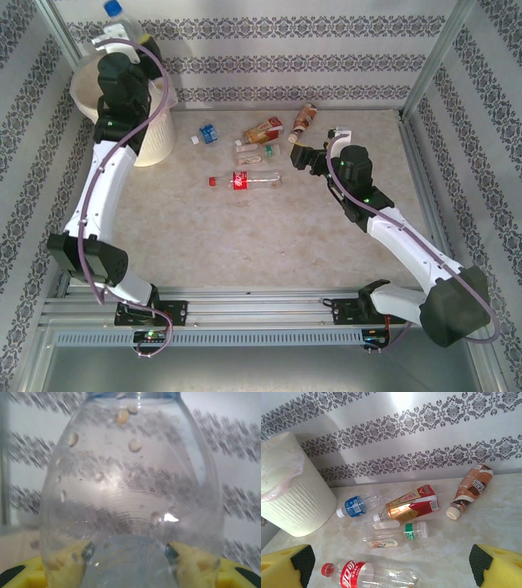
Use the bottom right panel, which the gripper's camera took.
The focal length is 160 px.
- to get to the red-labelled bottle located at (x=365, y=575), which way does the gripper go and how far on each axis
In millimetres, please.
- 56 millimetres to the left; 234 millimetres down; 158 millimetres forward
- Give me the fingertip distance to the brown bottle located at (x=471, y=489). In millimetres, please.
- around 366 millimetres
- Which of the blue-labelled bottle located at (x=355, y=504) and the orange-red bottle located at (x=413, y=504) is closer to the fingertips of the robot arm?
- the orange-red bottle
